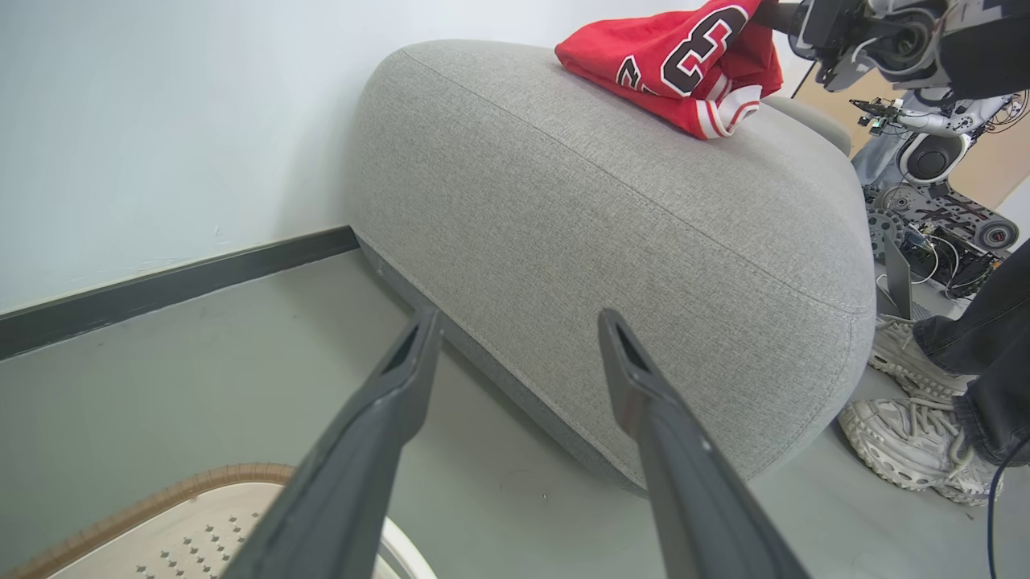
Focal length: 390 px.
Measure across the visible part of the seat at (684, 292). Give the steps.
Actual size ~ 51.9 cm
Edges: (347, 203), (870, 341)
Size in the image = sqrt((870 - 347)**2 + (341 - 203)**2) = 541 px
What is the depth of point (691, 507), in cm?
6.2
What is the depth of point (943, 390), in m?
0.751
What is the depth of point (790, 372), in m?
0.263
